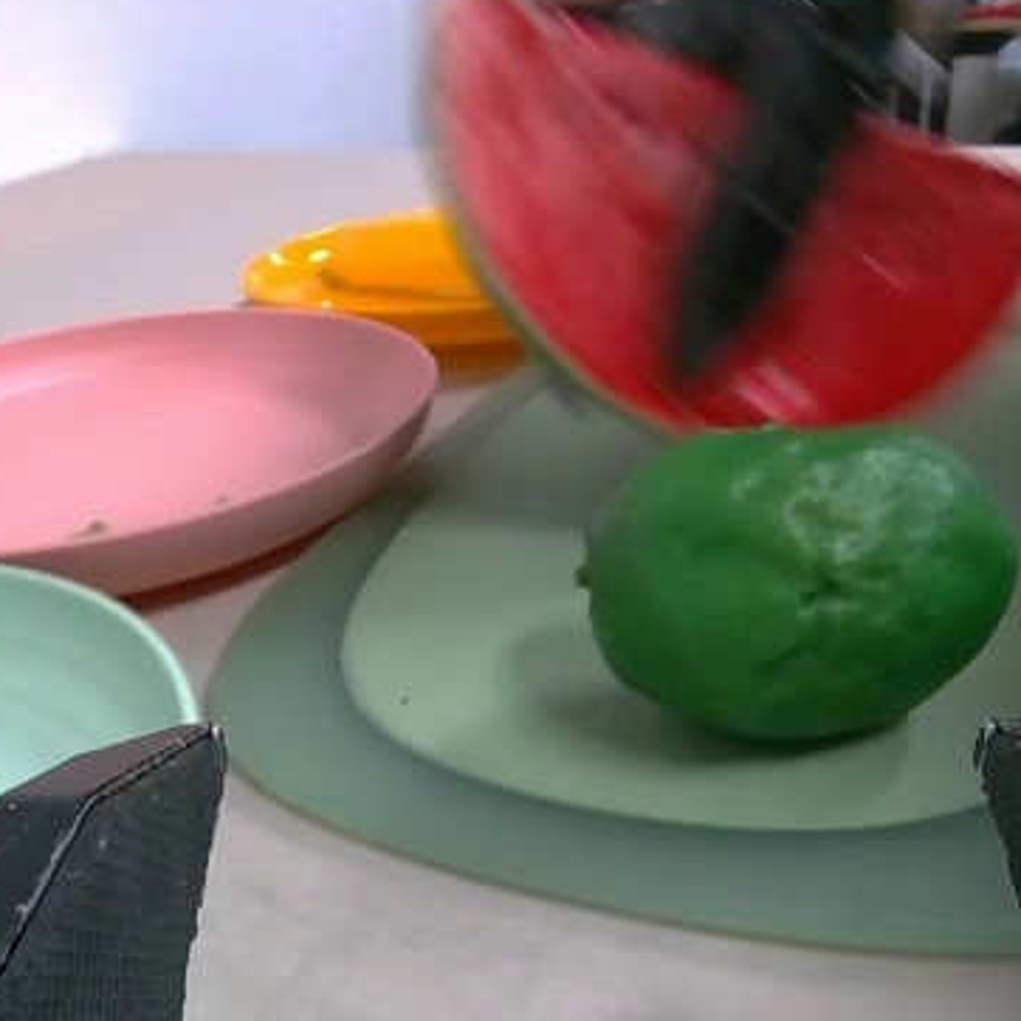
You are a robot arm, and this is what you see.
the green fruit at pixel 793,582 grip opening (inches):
2.7
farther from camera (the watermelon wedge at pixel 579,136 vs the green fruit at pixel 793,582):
watermelon wedge
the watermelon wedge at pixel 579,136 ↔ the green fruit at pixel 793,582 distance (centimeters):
12.6
